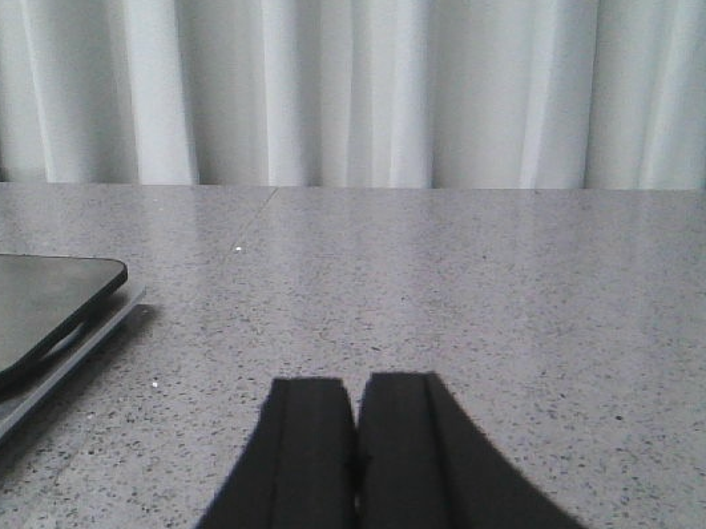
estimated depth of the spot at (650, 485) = 27 cm
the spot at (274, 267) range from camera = 49 cm
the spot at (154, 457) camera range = 28 cm
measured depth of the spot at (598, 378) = 34 cm
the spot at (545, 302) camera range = 43 cm
